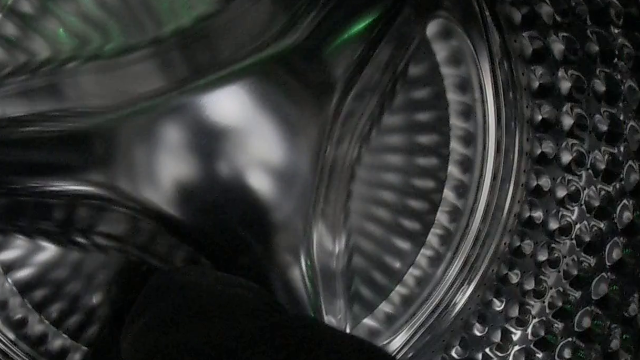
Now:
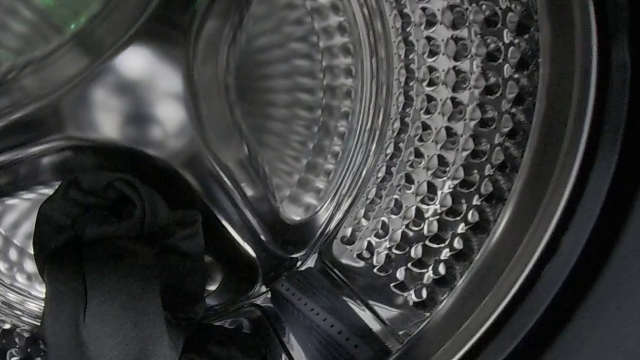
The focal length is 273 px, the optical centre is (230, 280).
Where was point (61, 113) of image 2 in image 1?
[115, 142]
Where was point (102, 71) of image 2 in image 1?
[192, 100]
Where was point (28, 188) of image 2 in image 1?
[42, 230]
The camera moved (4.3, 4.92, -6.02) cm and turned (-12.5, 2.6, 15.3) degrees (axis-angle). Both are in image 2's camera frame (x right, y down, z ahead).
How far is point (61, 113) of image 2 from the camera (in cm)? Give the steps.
Match in image 1: (115, 142)
Lens distortion: too large to triangulate
Depth ≈ 16.5 cm
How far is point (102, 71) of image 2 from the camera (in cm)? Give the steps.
Match in image 1: (192, 100)
Lens distortion: too large to triangulate
Depth ≈ 15.4 cm
